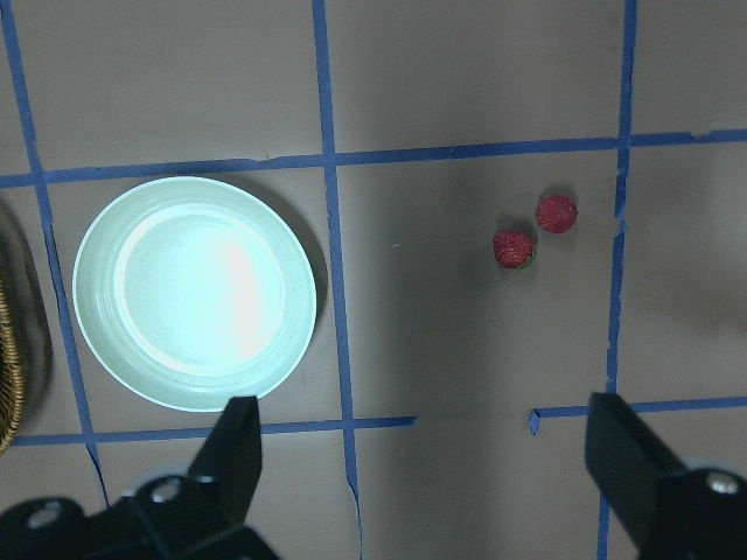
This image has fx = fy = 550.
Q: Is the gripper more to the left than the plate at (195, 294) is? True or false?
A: False.
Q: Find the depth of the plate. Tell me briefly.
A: Looks like 46.6 cm.
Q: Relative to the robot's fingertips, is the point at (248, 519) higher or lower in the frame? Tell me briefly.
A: The point at (248, 519) is lower in the frame.
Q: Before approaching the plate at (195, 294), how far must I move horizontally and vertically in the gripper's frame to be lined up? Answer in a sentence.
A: The gripper should go 17.8 cm to the left and 3.9 cm down.
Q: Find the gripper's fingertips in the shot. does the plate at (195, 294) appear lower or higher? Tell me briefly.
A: In the shot, the plate at (195, 294) appears higher than the gripper's fingertips.
